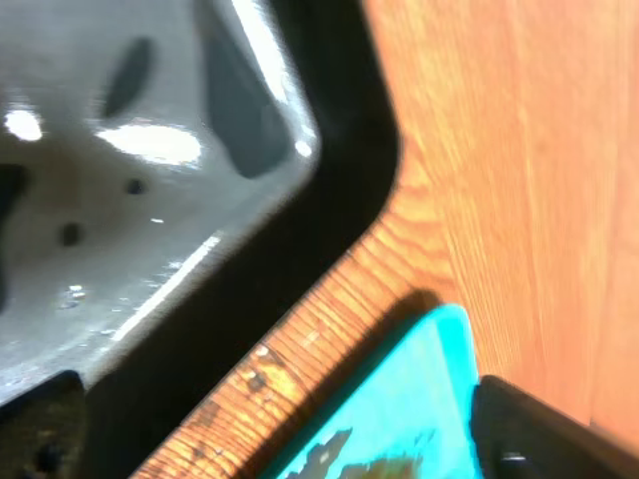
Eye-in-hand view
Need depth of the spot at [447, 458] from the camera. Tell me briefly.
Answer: The depth is 43.1 cm.
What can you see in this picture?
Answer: A shiny black tray-like object, part of a turquoise object, a wood-grain surface, and dark gripper fingers at the bottom edge.
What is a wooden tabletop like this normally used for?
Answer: Putting things on
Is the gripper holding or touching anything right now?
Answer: It doesn't appear to be gripping anything, though one dark finger overlaps the edge of the turquoise object in view.
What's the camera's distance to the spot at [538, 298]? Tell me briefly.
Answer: The depth is 44.4 cm.
